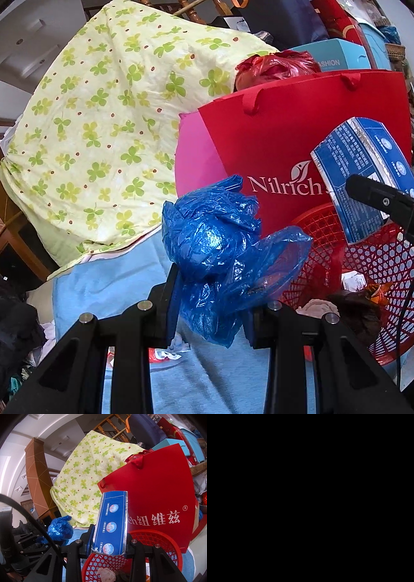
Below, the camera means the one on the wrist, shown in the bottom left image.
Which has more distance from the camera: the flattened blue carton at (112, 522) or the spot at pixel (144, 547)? flattened blue carton at (112, 522)
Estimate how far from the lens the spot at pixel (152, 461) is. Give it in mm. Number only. 112
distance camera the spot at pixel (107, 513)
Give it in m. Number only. 0.101
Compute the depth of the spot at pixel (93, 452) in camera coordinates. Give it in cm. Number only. 83.8
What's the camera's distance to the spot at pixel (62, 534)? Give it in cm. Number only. 15.0
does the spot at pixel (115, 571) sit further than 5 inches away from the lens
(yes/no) yes
